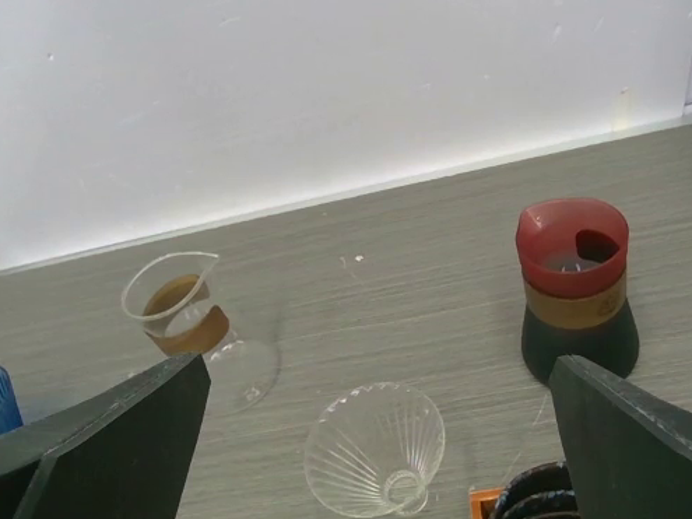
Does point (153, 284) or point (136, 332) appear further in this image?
point (136, 332)

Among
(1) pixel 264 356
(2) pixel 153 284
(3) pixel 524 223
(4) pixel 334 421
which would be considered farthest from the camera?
(1) pixel 264 356

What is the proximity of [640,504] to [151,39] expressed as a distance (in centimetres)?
65.3

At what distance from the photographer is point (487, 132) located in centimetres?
68.2

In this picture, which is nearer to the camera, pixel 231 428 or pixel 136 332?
pixel 231 428

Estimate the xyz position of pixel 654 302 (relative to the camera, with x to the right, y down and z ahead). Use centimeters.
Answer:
(25.3, 3.5, 47.6)

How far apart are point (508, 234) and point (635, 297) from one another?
139 millimetres

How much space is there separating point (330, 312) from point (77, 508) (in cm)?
50.0

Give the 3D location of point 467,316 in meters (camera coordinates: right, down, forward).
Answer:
(0.108, 0.051, 0.529)

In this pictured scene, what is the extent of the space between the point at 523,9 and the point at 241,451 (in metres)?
0.489

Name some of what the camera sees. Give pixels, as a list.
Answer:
- clear ribbed cone [375,448]

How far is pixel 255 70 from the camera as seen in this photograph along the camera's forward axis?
65.5cm

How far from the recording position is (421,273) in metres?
0.585

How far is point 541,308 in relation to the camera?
0.402 meters

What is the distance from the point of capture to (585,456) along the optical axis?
122mm

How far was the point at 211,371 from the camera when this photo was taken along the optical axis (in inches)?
22.60

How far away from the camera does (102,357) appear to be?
2.135 feet

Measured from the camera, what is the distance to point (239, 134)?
0.708 m
